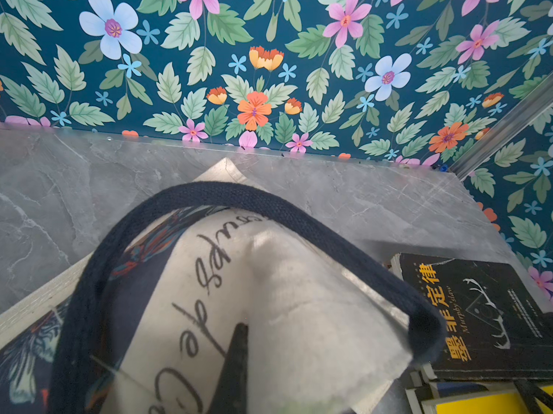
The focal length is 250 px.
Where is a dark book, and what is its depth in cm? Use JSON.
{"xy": [500, 342], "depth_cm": 32.8}
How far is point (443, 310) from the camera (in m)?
0.35
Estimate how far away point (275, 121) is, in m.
0.54
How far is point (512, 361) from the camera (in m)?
0.32
